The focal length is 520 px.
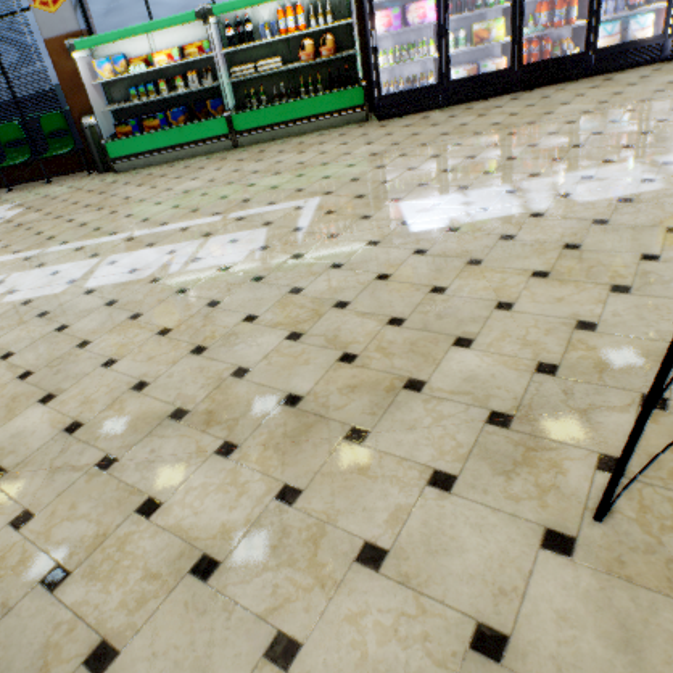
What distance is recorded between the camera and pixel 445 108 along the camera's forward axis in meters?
8.19

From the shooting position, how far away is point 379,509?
206cm

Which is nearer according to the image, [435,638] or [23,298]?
[435,638]

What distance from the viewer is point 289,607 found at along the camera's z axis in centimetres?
176

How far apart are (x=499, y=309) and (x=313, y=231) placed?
6.89 ft

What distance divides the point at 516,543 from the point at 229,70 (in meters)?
8.74

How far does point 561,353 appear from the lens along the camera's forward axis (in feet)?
9.02

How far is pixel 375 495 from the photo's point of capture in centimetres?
212

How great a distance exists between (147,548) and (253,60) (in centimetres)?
849

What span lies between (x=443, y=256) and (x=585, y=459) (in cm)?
201

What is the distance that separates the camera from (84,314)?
12.9ft

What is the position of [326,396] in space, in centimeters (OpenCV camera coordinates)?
(-7, 31, 268)

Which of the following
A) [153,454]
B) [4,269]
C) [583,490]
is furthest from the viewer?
[4,269]

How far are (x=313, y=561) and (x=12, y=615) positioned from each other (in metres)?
1.16

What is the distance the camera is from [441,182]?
17.3 ft

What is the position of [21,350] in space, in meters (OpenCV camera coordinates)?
(-2.37, 0.10, 3.59)

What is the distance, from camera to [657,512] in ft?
6.37

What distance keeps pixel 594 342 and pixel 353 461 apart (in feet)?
4.61

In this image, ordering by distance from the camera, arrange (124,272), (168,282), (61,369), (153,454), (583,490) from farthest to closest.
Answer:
(124,272)
(168,282)
(61,369)
(153,454)
(583,490)

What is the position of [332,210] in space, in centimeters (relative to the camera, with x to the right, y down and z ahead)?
(-7, -125, 511)

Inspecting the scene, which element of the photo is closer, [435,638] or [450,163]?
[435,638]

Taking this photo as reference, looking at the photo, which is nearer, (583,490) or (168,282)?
(583,490)

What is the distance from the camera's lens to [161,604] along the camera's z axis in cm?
180
